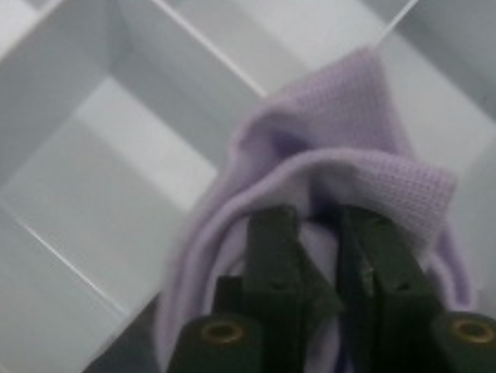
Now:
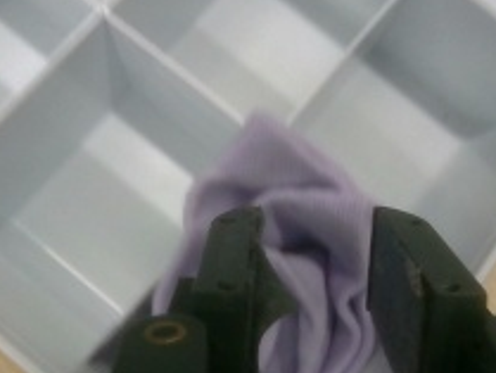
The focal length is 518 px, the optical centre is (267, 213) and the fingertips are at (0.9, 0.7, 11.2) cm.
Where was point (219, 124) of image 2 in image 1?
[235, 96]
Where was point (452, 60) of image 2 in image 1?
out of view
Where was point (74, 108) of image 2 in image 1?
[67, 69]
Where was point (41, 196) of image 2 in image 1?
[27, 170]
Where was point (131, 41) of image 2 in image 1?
out of view
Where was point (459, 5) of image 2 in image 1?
out of view
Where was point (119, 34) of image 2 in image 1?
out of view
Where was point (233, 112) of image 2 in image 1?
[252, 83]
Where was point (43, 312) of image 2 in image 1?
[30, 317]
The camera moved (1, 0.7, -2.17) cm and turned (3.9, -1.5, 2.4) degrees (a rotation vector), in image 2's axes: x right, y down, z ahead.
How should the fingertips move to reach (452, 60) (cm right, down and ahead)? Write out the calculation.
Match in image 1: out of view, so can't triangulate
Estimated depth ≈ 18.6 cm
Right of the camera = (x − centre x) × depth ÷ focal length = (452 − 267) × 18.6 ÷ 518 = 6.6 cm
Down from the camera = (y − centre y) × depth ÷ focal length = (60 − 213) × 18.6 ÷ 518 = -5.5 cm
Offset = (right, down, depth) − fingertips = (6.6, -5.5, 18.6) − (0.9, 0.7, 11.2) = (5.7, -6.2, 7.4) cm
Between the fingers? no
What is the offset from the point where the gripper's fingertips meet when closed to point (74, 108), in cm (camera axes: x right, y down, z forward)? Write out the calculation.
Match in image 1: (67, 69)
Lens distortion: small
Corrected for the turn = (67, 69) rotated by (-3.9, 1.5, -2.4) degrees = (80, 115)
Shift in y = 115 − 108 = 7 px, too small to triangulate
Estimated depth ≈ 17.0 cm
Right of the camera = (x − centre x) × depth ÷ focal length = (74 − 267) × 17.0 ÷ 518 = -6.3 cm
Down from the camera = (y − centre y) × depth ÷ focal length = (108 − 213) × 17.0 ÷ 518 = -3.4 cm
Offset = (right, down, depth) − fingertips = (-6.3, -3.4, 17.0) − (0.9, 0.7, 11.2) = (-7.2, -4.1, 5.8) cm
Between the fingers? no
